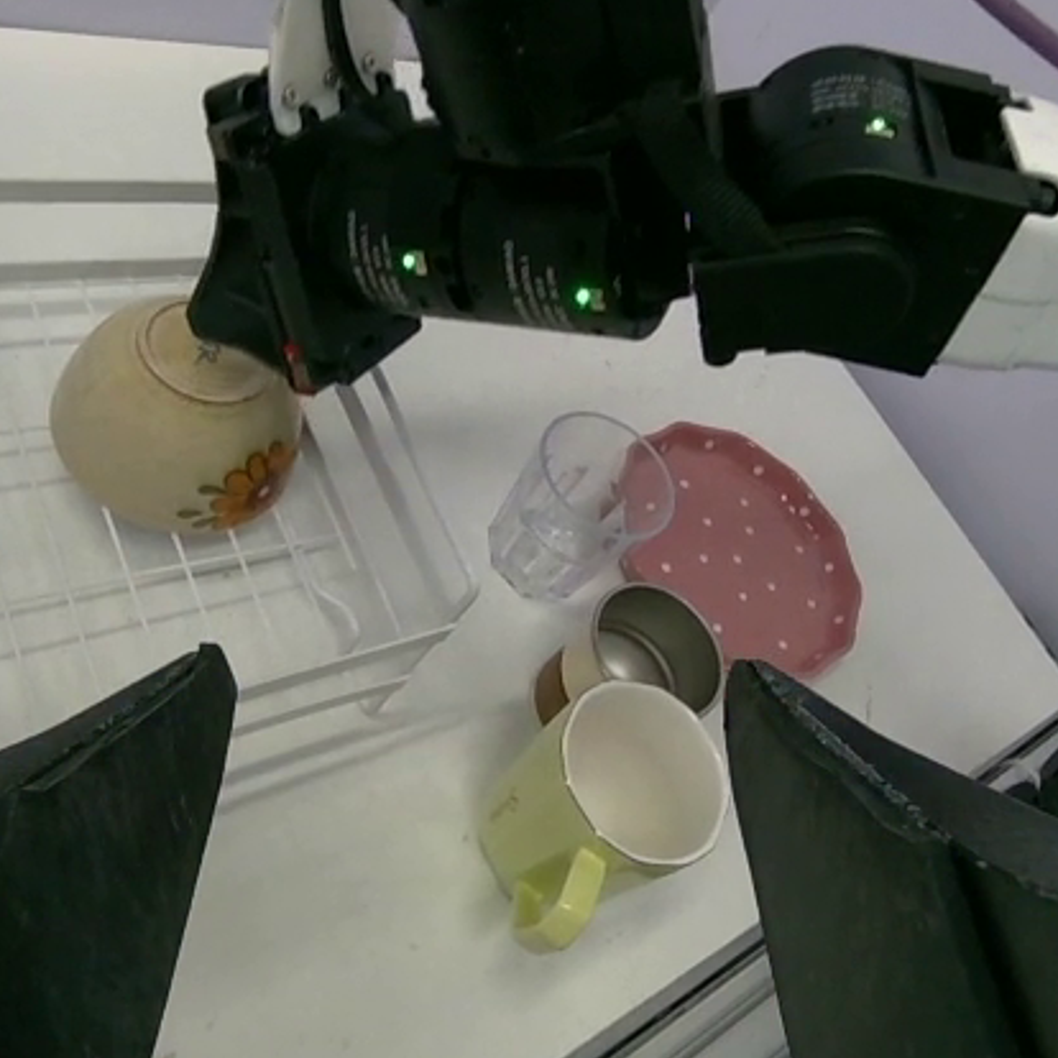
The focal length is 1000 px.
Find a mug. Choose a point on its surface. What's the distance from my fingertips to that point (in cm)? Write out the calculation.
Where the fingertips would meet: pixel (475, 675), depth ≈ 14.9 cm
Mug: pixel (617, 790), depth ≈ 46.4 cm
Ahead = object depth - fingertip depth = 46.4 - 14.9 = 31.5 cm
Right of the fingertips ≈ 5.3 cm
Down from the fingertips ≈ 9.1 cm
Total distance = √(ahead² + right² + down²) = √(31.5² + 5.3² + 9.1²) = 33.2 cm
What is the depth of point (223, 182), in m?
0.324
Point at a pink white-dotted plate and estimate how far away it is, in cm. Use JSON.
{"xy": [750, 550], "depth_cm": 68.7}
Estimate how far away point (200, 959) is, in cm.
41.8
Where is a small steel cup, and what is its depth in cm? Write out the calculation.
Position in the image: (647, 637)
Edge pixels: (555, 654), (716, 646)
Size in the image = √((716 - 555)² + (654 - 646)²) = 161 px
Real size ≈ 8.6 cm
Distance from the camera = focal length × real size / size in the image = 1000 × 8.6 / 161 = 53.4 cm
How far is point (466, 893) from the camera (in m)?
0.484
